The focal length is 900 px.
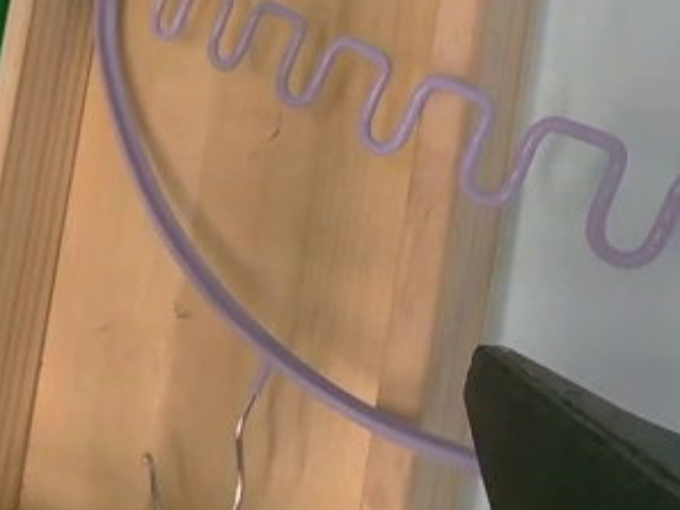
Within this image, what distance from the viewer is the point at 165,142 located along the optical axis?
1.384ft

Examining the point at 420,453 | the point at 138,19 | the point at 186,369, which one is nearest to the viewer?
the point at 420,453

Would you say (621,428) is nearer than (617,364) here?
Yes

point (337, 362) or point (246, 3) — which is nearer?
point (337, 362)

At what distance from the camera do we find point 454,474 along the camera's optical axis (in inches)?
12.83

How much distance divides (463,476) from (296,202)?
0.431ft

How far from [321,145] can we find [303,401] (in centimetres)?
10.8

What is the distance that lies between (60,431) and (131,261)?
0.305 feet

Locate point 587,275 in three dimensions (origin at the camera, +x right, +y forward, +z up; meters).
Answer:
(0.086, 0.331, -0.007)

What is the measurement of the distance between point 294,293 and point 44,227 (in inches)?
5.57

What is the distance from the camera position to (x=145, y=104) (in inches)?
16.98

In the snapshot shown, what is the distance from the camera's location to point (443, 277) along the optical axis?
0.303m

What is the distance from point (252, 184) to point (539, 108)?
0.411 ft

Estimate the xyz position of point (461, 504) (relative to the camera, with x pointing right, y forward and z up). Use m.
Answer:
(0.043, 0.334, -0.091)

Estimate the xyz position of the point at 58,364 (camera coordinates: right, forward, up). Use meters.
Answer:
(-0.141, 0.435, -0.055)

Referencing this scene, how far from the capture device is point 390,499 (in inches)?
11.78

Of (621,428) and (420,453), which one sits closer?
(621,428)

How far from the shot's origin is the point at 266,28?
404 millimetres

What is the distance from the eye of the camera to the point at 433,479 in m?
0.313

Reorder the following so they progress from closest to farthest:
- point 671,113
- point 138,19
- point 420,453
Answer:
point 420,453 → point 671,113 → point 138,19

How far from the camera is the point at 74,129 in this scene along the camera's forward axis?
444 millimetres

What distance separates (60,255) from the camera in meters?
0.443

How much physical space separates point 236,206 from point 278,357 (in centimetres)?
7.7
